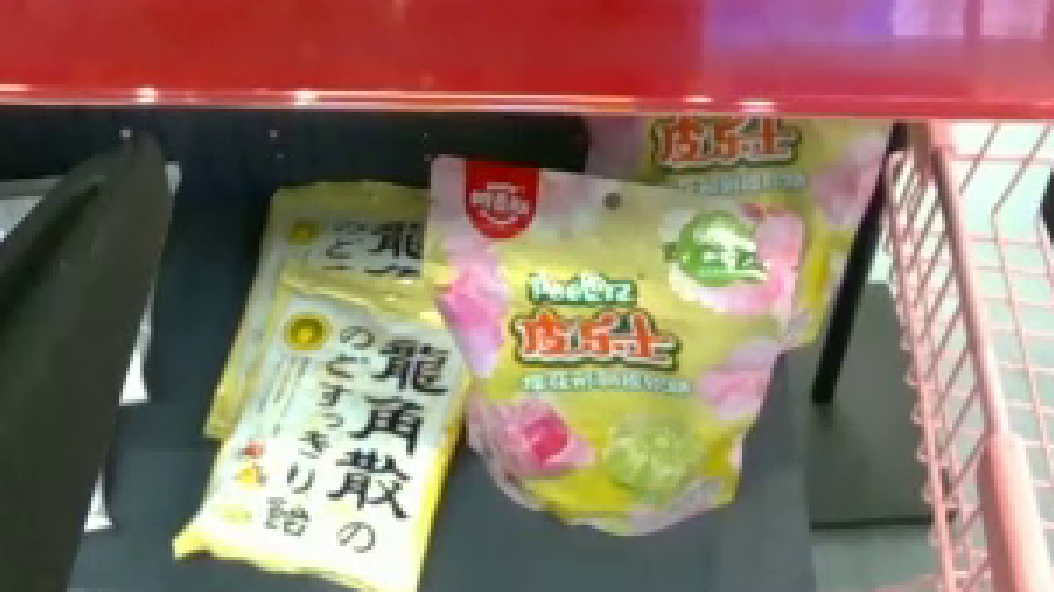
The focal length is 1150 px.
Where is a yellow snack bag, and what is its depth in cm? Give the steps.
Position in the image: (344, 429)
Edge pixels: (294, 571), (372, 273)
Span in the image = sqrt((372 - 294)^2 + (571 - 273)^2) = 308 px
Real span: about 18.2 cm
Distance = focal length * real span / span in the image = 1150 * 18.2 / 308 = 68.0 cm
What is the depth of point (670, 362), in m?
0.533
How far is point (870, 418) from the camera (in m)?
1.162
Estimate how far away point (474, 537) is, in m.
0.616
